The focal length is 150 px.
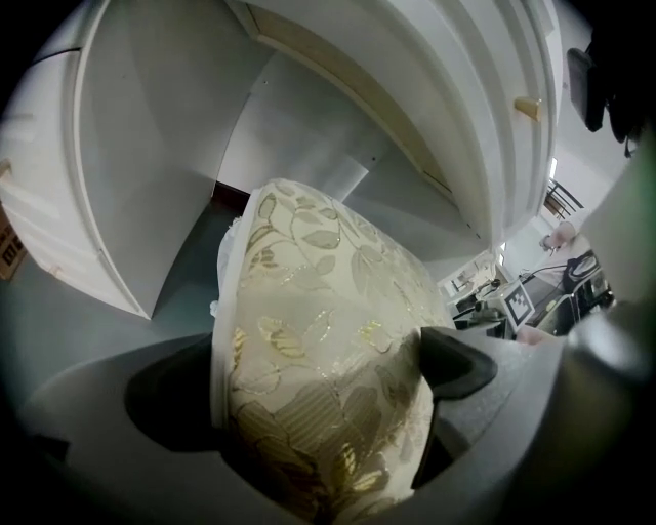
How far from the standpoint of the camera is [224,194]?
687 mm

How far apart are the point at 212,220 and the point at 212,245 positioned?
0.456 ft

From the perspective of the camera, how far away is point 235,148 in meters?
0.621

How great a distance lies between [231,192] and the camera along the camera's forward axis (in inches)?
28.19

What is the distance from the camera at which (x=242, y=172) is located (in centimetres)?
71.7

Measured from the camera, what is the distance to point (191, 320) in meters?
0.326

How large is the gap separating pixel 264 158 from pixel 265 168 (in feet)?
0.179

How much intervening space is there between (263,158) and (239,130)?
0.192m

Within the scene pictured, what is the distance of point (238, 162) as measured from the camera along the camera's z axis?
679 millimetres

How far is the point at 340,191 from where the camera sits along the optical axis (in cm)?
75.7

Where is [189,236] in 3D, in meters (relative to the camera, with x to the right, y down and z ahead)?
(-0.513, -0.092, 0.459)

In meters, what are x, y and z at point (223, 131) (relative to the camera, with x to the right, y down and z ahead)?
(-0.446, -0.559, 0.475)

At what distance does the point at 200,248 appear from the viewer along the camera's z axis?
0.466 metres

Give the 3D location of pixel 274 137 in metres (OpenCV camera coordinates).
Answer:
(-0.249, -0.577, 0.590)

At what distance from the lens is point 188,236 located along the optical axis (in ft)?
1.495

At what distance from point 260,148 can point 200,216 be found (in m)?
0.437
